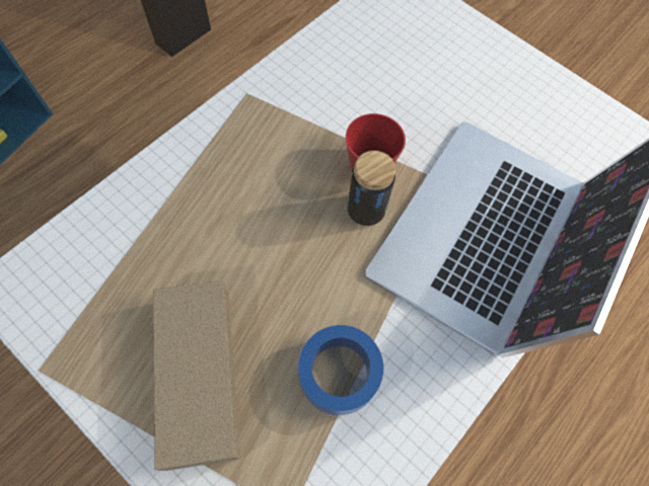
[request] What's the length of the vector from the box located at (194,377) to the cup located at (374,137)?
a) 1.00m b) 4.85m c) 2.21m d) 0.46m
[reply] d
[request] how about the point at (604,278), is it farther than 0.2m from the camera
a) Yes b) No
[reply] a
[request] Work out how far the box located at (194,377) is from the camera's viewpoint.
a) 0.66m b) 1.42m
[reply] a
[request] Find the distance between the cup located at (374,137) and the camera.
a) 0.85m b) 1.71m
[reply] a
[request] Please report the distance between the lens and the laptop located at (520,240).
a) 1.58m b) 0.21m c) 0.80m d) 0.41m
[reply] c
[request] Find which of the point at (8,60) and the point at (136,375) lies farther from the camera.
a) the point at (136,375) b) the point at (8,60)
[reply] b
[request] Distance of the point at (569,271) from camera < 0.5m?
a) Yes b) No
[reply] b
